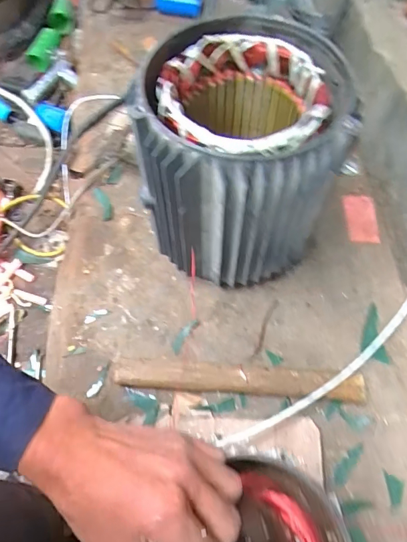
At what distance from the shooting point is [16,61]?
1.065m

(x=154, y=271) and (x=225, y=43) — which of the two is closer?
(x=225, y=43)

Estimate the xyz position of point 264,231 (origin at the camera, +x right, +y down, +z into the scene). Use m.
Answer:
(0.070, -0.046, 0.463)

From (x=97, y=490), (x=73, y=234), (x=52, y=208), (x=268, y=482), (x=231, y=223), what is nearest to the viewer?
(x=97, y=490)

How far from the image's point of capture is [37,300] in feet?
2.541

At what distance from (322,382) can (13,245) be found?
644 mm

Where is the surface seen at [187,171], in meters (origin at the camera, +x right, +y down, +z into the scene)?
(-0.016, -0.097, 0.394)

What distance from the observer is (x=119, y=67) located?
80.3 centimetres

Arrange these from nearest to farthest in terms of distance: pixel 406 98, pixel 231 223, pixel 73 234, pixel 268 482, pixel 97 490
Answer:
1. pixel 97 490
2. pixel 268 482
3. pixel 231 223
4. pixel 406 98
5. pixel 73 234

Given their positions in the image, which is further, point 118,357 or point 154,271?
point 154,271

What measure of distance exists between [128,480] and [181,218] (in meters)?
0.297

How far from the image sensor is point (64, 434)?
27.1 cm

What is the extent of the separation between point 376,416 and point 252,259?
0.264 meters

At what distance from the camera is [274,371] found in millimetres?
527

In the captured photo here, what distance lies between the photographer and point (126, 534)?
24.7cm

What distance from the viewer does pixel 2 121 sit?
1012 millimetres

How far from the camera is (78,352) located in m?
0.573

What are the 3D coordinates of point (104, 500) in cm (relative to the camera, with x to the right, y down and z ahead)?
(-6.1, 14.3, 25.1)

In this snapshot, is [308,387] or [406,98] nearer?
[308,387]

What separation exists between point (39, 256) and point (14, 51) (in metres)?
0.616

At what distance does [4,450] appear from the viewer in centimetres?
26.1

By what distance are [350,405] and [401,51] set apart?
54.2cm

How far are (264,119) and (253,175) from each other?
0.612 ft
